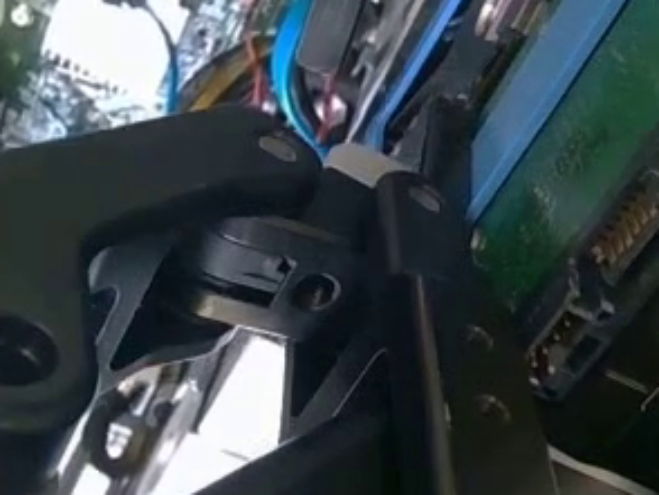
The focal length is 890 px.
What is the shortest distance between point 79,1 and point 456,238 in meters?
0.28

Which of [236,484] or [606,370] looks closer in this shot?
[236,484]

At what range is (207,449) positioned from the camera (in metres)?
0.28

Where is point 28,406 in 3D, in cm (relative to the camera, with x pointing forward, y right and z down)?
(6.9, -2.1, 1.1)

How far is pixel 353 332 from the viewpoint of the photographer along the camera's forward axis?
114 mm

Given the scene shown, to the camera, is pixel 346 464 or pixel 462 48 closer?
pixel 346 464

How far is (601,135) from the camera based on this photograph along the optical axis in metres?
0.11

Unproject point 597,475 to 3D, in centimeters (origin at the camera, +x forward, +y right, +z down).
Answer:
(9.4, 2.9, 2.5)

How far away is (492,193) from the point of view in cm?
13.3

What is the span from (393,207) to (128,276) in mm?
32

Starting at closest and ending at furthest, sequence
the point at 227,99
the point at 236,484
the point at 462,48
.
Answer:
the point at 236,484 < the point at 462,48 < the point at 227,99

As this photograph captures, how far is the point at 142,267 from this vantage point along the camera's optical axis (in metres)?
0.10

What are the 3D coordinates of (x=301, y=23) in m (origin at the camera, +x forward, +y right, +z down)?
(0.244, -0.007, -0.061)

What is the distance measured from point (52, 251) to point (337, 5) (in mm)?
170

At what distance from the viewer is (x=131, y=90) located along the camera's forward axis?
0.37 m

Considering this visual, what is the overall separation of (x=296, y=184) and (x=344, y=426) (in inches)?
1.35

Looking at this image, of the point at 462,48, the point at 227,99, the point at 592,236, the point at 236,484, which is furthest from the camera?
the point at 227,99

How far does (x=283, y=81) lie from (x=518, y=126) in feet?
0.42

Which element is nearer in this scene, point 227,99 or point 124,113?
point 227,99

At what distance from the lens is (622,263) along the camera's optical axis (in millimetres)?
103

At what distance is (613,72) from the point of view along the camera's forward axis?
11.5 centimetres

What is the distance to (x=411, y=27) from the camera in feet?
0.69

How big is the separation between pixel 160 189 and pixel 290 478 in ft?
0.11
